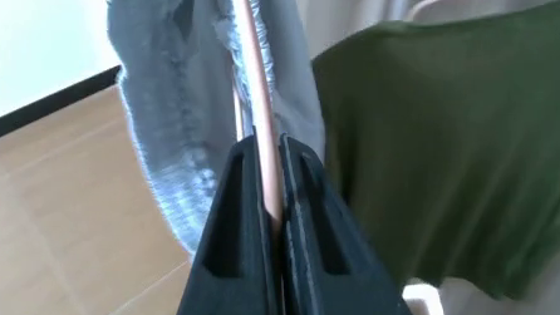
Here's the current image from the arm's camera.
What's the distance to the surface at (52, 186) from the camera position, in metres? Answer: 1.423 m
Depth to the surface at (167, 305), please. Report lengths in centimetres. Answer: 114.6 cm
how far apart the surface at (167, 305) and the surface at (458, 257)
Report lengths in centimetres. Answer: 80.6 cm
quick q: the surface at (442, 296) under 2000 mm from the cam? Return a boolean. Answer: true
